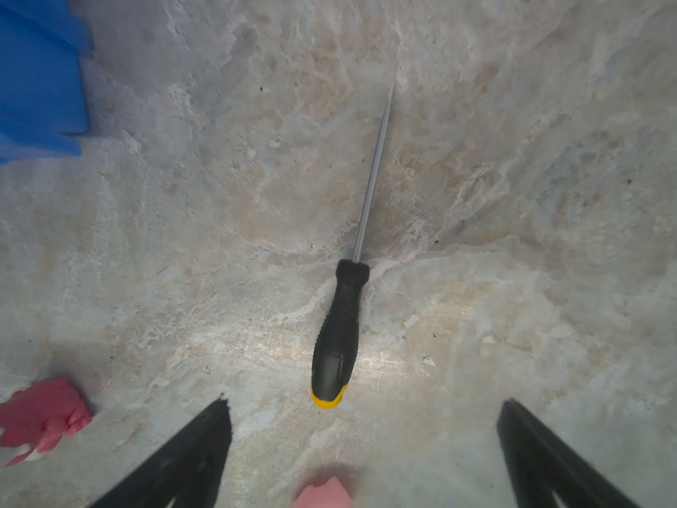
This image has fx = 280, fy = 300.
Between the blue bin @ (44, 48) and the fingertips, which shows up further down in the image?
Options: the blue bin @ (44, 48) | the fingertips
the fingertips
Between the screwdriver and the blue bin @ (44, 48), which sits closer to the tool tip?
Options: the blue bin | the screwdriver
the screwdriver
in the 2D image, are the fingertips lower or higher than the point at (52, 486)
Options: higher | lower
higher
